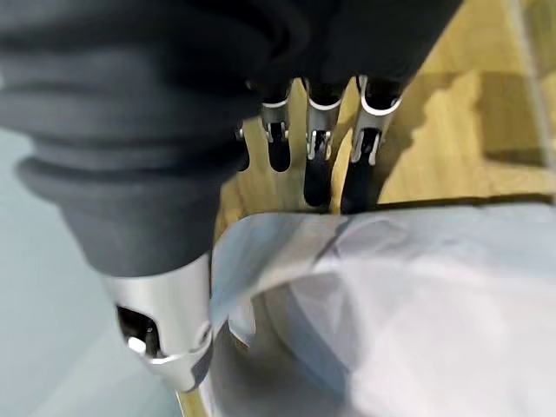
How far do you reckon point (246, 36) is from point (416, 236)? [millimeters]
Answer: Approximately 129mm.
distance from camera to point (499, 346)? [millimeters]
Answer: 142mm or so.
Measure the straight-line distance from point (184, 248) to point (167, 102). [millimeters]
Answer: 27mm or so.
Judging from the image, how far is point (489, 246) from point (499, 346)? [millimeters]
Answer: roughly 61mm
